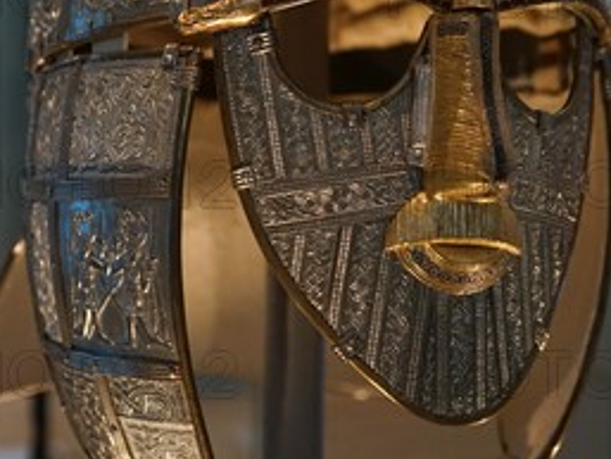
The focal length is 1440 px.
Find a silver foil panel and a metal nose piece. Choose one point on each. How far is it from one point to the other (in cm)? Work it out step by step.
Silver foil panel: pixel (117, 267), depth: about 46.0 cm
Metal nose piece: pixel (462, 167), depth: about 42.3 cm
Difference in the image plane: about 11.0 cm
Depth difference = 46.0 - 42.3 = 3.7 cm
Total distance = sqrt(difference in the image plane^2 + depth difference^2) = sqrt(11.0^2 + 3.7^2) = 11.6 cm
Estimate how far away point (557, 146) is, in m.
0.465
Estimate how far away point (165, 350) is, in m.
0.453
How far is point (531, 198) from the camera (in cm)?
45.8
